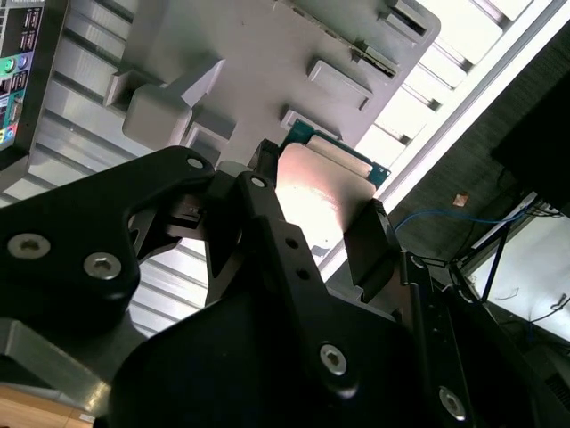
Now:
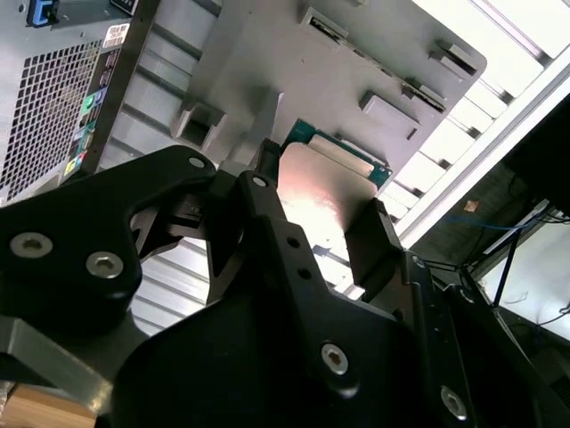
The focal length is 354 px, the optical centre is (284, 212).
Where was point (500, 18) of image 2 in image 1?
out of view
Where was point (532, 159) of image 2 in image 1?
[520, 151]
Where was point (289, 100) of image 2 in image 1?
[230, 68]
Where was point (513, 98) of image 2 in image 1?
[472, 65]
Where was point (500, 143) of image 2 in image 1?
[461, 115]
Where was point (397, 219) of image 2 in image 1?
hidden
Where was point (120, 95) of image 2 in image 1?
[49, 62]
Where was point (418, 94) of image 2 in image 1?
[365, 58]
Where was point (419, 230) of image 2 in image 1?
hidden
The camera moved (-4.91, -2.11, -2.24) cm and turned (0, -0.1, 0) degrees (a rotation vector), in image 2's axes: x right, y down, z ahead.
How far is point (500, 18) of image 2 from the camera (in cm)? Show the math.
In image 1: out of view, so can't triangulate
Estimated depth ≈ 28.6 cm
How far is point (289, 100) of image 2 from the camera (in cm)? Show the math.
In image 1: (230, 68)
Lens distortion: small
With the camera's turn undone = (230, 68) rotated by (0, 0.1, 0) degrees = (231, 68)
Parallax in x = 231 - 289 = -58 px
Pixels from centre = 231 - 284 = -53 px
Depth = (focal length · move right - pixels from centre · move ahead) / parallax = (354 · (-4.91) - (-53) · (-2.24)) / (-58) = (-1738.14 - 118.72) / (-58) = -1856.86 / (-58) = 32.0 cm
